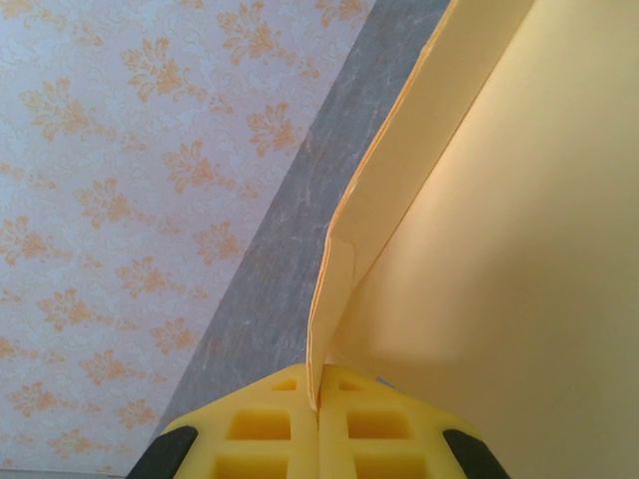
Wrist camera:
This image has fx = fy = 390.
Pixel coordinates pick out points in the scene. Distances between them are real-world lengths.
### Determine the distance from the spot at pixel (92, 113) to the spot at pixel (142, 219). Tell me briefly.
11.3cm or so.

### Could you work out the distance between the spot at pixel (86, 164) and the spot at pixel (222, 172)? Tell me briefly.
Around 13.1cm, point to point.

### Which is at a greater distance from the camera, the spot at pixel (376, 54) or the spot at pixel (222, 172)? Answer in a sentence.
The spot at pixel (222, 172) lies farther out.

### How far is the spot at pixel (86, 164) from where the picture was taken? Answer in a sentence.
Its depth is about 38.3cm.

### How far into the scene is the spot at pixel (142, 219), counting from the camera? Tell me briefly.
Approximately 42.0cm.

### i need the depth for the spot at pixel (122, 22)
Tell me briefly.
Close to 33.9cm.

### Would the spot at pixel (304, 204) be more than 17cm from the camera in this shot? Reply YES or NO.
YES

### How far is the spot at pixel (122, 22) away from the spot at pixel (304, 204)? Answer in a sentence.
They're about 22.4cm apart.

